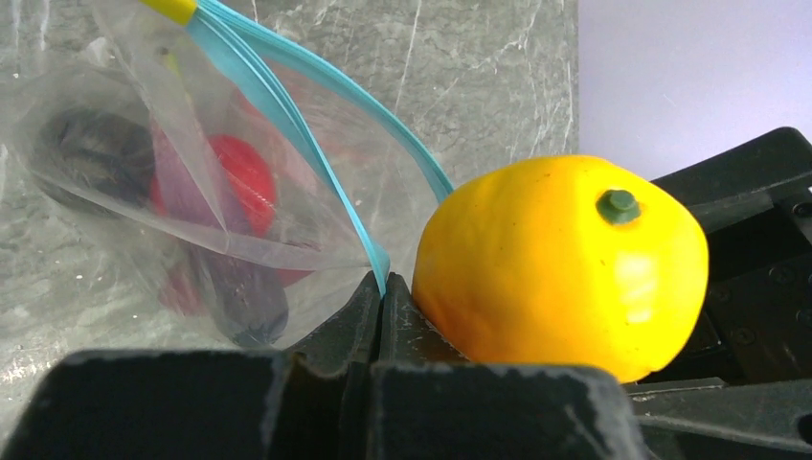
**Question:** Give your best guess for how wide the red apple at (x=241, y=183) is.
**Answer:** 2.7 cm

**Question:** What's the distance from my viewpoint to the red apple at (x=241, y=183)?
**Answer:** 27.2 cm

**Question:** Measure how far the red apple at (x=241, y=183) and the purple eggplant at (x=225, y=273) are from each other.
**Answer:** 7.0 cm

